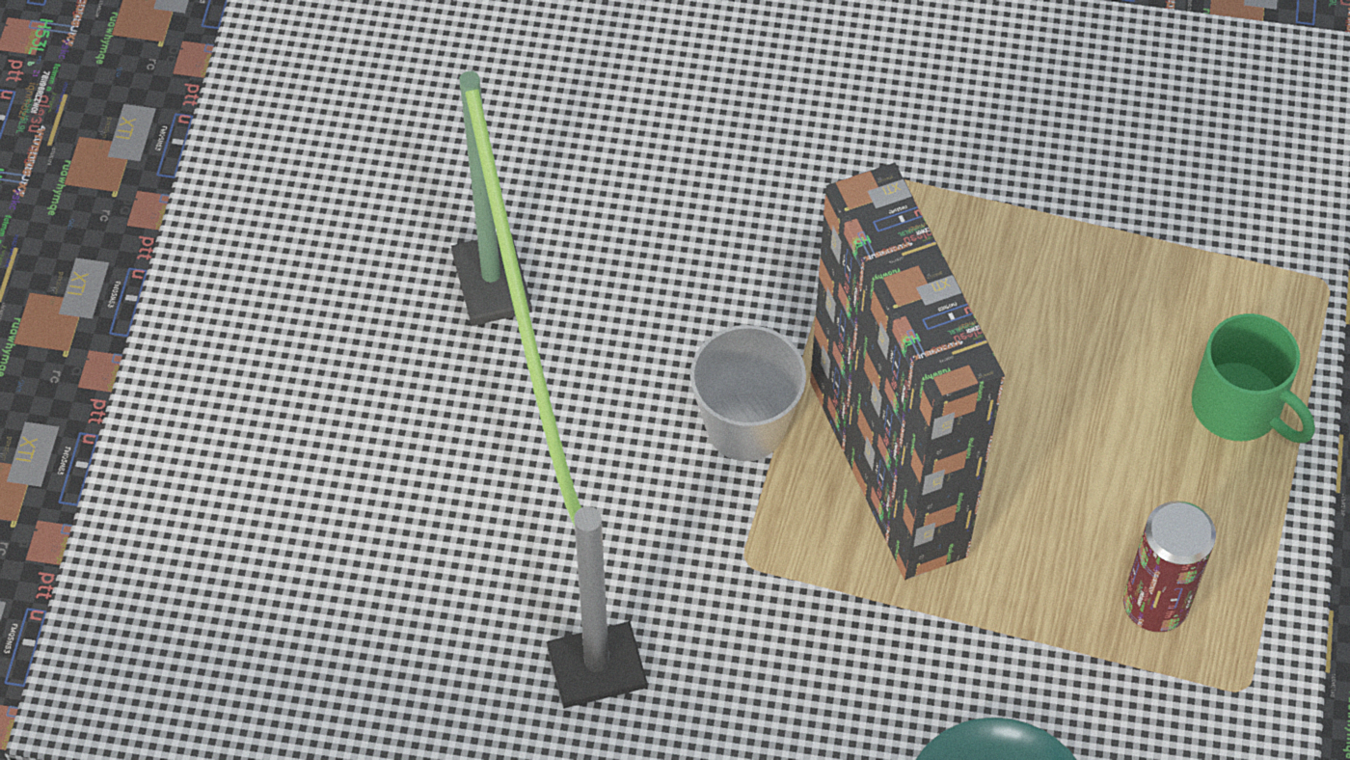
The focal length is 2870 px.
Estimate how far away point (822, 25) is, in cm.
255.9
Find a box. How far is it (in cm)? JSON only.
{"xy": [903, 370], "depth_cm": 208.4}
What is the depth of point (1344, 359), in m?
3.370
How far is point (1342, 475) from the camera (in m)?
3.295
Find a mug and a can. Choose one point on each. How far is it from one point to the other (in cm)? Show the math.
Mug: at (1250, 381), depth ≈ 237.7 cm
Can: at (1169, 566), depth ≈ 216.4 cm
Difference across the image ≈ 17.4 cm
Depth difference = 237.7 - 216.4 = 21.3 cm
Straight-line distance = sqrt(difference across the image^2 + depth difference^2) = sqrt(17.4^2 + 21.3^2) = 27.5 cm
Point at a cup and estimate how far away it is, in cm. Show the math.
Pixel: (747, 390)
Opposite edges: (731, 326), (773, 450)
Span in the image = sqrt((773 - 731)^2 + (450 - 326)^2) = 131 px
Actual span ≈ 10.5 cm
Distance from the camera = focal length * actual span / span in the image = 2870 * 10.5 / 131 = 230.0 cm
